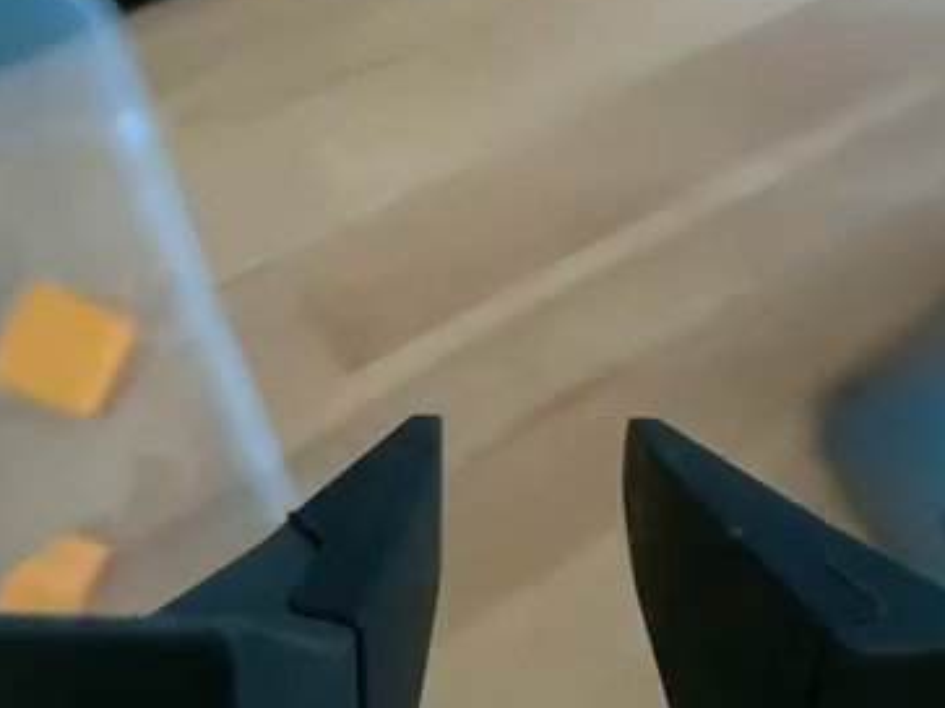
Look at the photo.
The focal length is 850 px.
- If I draw an arrow from the gripper to the orange block seen at (66, 339), does it point left or right?
= left
- With columns numbered from the left edge, is the column shift that would bring the orange block seen at (66, 339) to the centre positive or negative?
= positive
